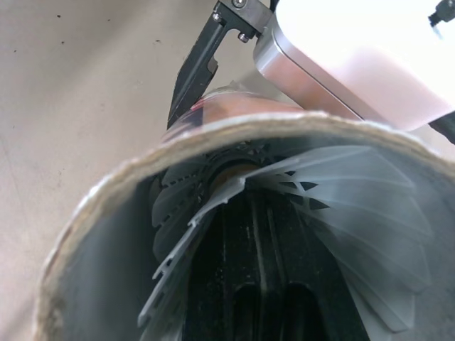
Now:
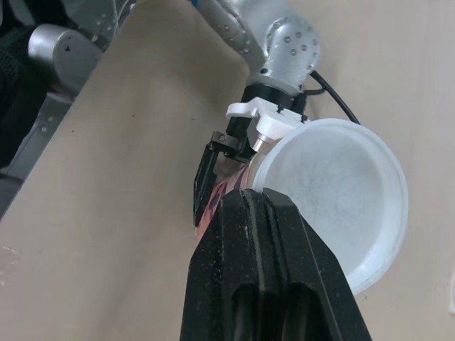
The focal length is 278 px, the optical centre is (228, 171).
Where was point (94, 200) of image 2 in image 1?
out of view
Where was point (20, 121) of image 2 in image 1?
out of view
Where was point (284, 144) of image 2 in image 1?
moved
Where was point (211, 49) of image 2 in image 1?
out of view
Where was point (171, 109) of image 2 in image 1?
[117, 18]
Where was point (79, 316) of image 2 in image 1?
out of view
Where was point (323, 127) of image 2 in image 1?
moved
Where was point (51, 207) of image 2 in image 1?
out of view
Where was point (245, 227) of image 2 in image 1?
on the gripper
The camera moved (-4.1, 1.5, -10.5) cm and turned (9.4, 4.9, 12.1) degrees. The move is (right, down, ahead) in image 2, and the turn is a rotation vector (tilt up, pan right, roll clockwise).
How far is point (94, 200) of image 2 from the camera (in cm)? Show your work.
Match in image 1: out of view, so can't triangulate
Depth by eye ≈ 23.7 cm
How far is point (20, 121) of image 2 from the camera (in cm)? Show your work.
Match in image 1: out of view, so can't triangulate
Depth by eye ≈ 36.5 cm
